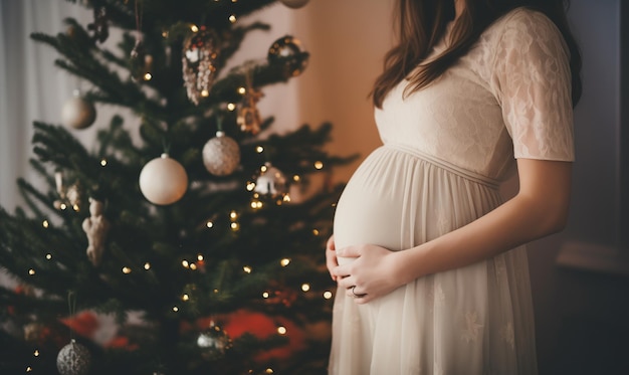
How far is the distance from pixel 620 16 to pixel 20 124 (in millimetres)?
2045

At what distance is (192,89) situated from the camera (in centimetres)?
102

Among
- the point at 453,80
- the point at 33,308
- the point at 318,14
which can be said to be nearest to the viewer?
the point at 453,80

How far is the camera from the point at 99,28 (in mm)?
1063

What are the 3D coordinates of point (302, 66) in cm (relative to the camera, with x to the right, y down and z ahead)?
(-3, -31, 116)

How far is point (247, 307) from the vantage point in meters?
1.11

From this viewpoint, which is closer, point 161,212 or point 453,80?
point 453,80

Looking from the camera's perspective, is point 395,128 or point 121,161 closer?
point 395,128

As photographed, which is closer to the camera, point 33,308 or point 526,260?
point 526,260

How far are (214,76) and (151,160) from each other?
0.25 meters

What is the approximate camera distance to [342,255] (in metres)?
0.87

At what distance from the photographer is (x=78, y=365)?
1.00 meters

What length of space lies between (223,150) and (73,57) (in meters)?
0.42

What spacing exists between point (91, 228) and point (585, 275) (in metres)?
1.33

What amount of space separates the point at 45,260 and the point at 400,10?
3.45 ft

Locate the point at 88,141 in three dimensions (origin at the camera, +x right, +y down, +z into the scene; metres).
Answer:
(-0.98, -0.20, 1.95)

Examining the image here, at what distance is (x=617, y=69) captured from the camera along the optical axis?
1.19 meters

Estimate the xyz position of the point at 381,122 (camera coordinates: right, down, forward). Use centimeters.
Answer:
(15, -14, 98)

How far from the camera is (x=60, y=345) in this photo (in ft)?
3.66

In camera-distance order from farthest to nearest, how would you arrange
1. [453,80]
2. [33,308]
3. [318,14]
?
[318,14] → [33,308] → [453,80]

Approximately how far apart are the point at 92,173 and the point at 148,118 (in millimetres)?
196

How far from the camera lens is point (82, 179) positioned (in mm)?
1066

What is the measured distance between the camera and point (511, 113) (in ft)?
2.34
